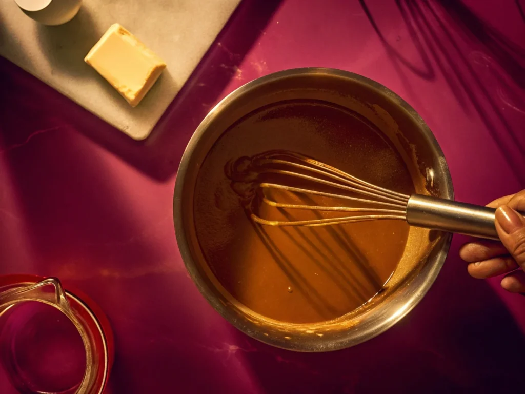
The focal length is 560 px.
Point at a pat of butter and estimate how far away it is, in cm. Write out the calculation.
Pixel: (126, 63)
Endpoints: (101, 39), (149, 89)
Size in the image = √((149 - 101)² + (89 - 39)²) = 69 px
Actual size ≈ 5.4 cm
Distance = focal length × actual size / size in the image = 560 × 5.4 / 69 = 43.8 cm
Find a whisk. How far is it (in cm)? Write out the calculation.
Pixel: (355, 186)
Endpoints: (231, 172), (493, 226)
Size in the image = √((493 - 231)² + (226 - 172)²) = 268 px
Actual size ≈ 19.1 cm
Distance = focal length × actual size / size in the image = 560 × 19.1 / 268 = 39.9 cm
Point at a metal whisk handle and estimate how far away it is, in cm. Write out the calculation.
Pixel: (451, 216)
Endpoints: (406, 208), (495, 224)
Size in the image = √((495 - 406)² + (224 - 208)²) = 90 px
Actual size ≈ 5.8 cm
Distance = focal length × actual size / size in the image = 560 × 5.8 / 90 = 36.1 cm
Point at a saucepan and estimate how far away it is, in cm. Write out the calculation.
Pixel: (419, 240)
Endpoints: (316, 67), (330, 349)
Size in the image = √((330 - 316)² + (349 - 67)²) = 282 px
Actual size ≈ 20.0 cm
Distance = focal length × actual size / size in the image = 560 × 20.0 / 282 = 39.7 cm
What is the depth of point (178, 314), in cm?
44.6
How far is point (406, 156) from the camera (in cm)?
41.9
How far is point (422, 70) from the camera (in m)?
0.457
